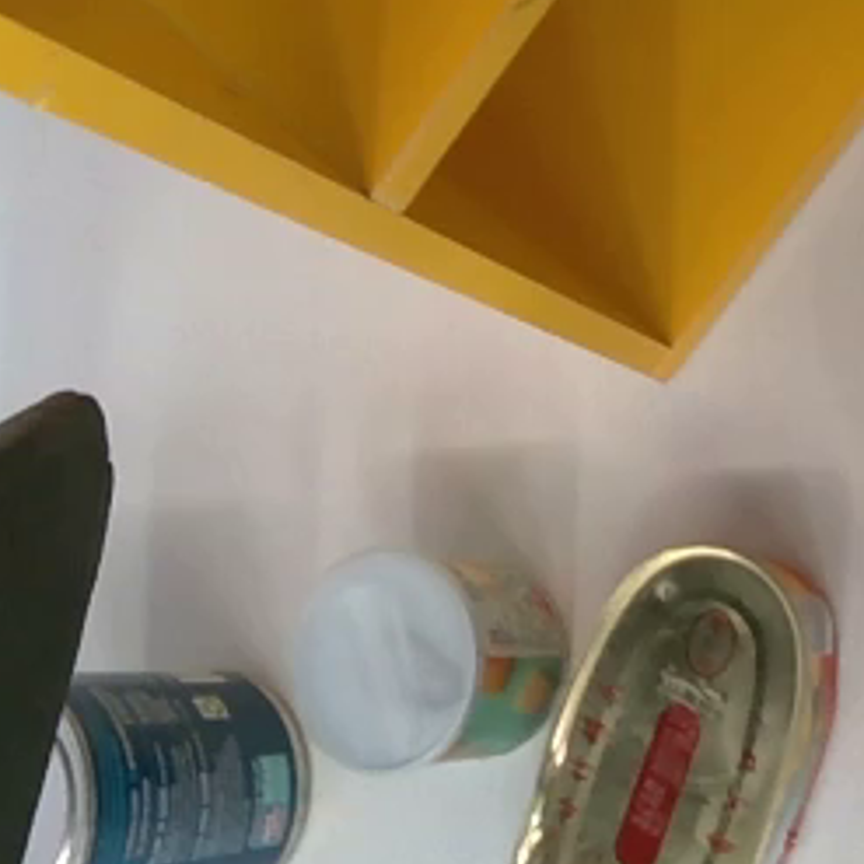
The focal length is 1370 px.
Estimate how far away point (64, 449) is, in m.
0.134
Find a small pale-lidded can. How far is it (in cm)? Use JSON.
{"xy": [418, 659], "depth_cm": 41.6}
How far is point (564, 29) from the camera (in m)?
0.515
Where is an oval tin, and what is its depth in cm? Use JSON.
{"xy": [676, 837], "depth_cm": 39.4}
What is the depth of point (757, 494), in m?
0.447
